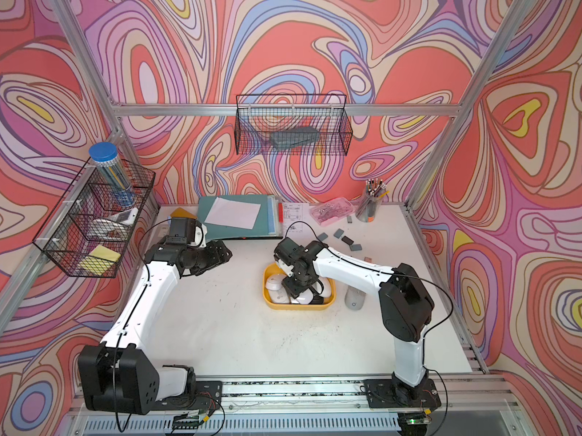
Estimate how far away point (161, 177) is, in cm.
114.2
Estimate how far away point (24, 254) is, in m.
0.61
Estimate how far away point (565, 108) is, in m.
0.60
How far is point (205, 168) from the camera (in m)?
1.12
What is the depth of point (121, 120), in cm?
93.6
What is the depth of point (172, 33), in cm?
76.6
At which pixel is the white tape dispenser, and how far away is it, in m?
(115, 226), 0.718 m
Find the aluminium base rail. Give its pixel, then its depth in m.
(250, 407), 0.735 m
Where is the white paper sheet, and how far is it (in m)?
(227, 212), 1.166 m
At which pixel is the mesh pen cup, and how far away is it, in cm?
(366, 211), 114.5 cm
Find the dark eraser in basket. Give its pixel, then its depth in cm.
(281, 140), 90.4 cm
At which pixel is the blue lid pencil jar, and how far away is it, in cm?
(109, 164), 72.5 cm
